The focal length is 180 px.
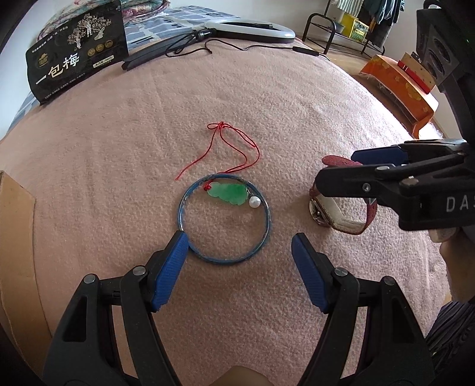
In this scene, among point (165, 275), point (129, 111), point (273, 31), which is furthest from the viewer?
point (273, 31)

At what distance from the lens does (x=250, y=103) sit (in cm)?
19.9

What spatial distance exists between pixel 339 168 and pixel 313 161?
0.240 ft

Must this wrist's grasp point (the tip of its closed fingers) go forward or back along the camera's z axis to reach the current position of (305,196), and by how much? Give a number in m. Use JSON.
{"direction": "forward", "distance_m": 0.020}

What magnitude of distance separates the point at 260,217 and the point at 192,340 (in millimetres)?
107

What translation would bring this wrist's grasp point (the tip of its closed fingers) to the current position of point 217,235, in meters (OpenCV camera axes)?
(-0.015, 0.000, -0.002)

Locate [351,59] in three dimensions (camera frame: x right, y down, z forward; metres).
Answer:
(1.244, -1.406, 1.364)

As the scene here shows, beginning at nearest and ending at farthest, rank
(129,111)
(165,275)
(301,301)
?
(165,275), (301,301), (129,111)

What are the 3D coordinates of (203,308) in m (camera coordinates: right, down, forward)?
(-0.024, 0.082, 0.103)

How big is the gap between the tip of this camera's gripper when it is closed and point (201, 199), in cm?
3.9

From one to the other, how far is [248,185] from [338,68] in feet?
1.319

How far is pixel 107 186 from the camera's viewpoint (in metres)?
0.135

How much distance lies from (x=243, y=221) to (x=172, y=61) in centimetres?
29.3

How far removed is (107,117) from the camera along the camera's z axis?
0.175 m

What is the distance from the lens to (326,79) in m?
0.265

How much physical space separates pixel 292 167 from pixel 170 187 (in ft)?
0.354

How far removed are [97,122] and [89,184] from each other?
94 mm

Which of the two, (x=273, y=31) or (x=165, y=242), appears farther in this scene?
(x=273, y=31)

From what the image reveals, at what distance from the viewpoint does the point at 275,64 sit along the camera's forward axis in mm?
269

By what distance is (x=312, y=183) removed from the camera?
157 mm

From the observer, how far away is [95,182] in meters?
0.135

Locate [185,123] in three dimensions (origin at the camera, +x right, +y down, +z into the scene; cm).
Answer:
(-5.5, -6.6, 17.6)

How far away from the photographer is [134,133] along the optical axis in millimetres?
165

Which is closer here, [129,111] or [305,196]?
[305,196]

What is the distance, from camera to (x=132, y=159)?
150 mm

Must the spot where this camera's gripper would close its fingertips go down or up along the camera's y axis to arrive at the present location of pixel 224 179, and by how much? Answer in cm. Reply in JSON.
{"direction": "up", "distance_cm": 4.1}
